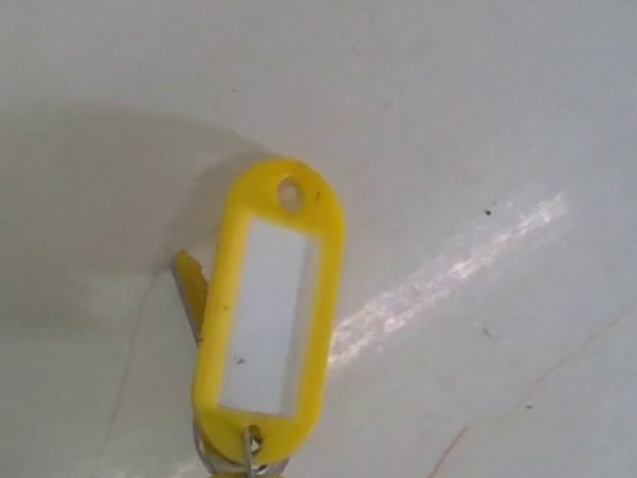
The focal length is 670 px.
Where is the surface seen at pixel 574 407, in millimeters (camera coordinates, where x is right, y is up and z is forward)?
(50, -33, 137)

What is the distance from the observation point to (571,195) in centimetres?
12.9

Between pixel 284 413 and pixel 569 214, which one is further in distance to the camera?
pixel 569 214

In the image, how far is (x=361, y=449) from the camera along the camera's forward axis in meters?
0.127

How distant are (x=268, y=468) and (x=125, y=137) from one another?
6.1 cm

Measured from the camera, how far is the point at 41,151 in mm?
104

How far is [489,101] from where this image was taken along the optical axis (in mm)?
122

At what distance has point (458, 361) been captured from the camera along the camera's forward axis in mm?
129

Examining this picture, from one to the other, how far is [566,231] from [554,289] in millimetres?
11

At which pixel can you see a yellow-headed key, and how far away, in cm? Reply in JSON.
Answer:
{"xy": [270, 301], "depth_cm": 10.8}

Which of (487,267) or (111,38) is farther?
(487,267)

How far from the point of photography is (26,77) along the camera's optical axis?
10.2 centimetres

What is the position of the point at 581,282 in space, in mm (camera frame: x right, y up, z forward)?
(49, -8, 133)

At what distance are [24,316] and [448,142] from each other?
0.079m

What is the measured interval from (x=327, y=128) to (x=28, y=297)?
0.058 meters

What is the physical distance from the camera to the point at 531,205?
5.02 inches

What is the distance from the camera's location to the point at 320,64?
114mm
